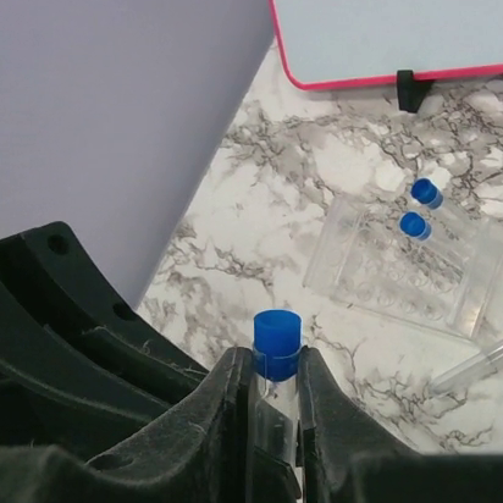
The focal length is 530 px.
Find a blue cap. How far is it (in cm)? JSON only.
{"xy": [277, 327], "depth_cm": 13.8}
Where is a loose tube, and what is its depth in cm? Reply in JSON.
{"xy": [490, 354], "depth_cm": 33.6}
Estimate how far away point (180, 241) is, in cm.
60.2
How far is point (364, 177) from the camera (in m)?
0.451
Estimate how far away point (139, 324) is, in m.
0.181
